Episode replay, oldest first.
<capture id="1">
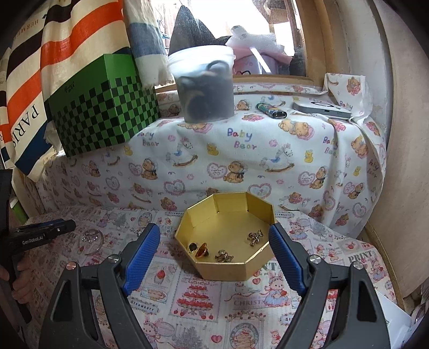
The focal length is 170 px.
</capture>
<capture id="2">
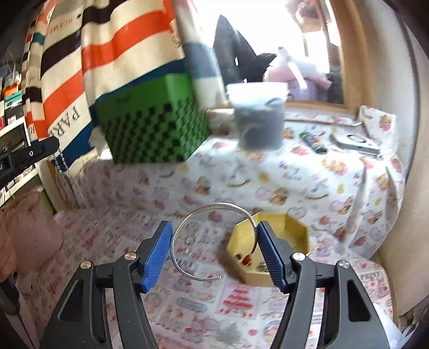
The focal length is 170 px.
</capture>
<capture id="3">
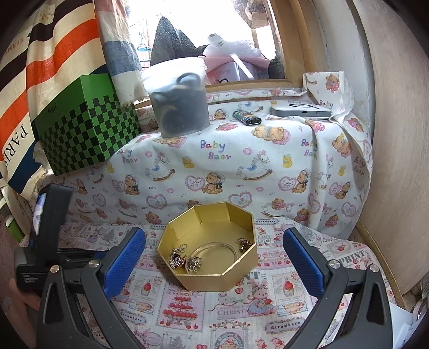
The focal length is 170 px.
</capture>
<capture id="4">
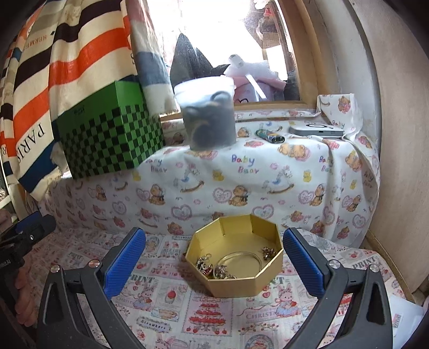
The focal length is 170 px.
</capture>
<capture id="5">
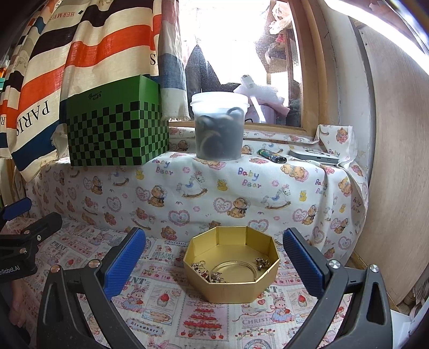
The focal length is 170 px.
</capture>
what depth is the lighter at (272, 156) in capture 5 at 258 millimeters
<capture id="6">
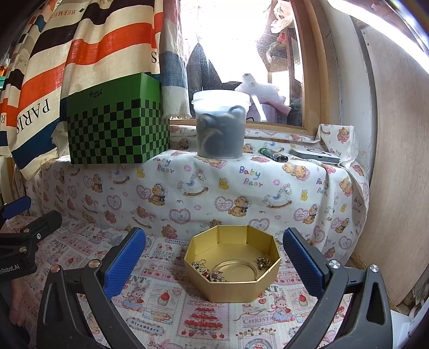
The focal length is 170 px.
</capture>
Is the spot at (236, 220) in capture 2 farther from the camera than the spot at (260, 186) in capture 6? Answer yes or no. yes
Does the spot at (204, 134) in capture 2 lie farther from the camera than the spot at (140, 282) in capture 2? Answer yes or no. yes
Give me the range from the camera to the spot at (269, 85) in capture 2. 186 millimeters
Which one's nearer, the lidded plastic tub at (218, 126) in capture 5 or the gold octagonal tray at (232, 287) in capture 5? the gold octagonal tray
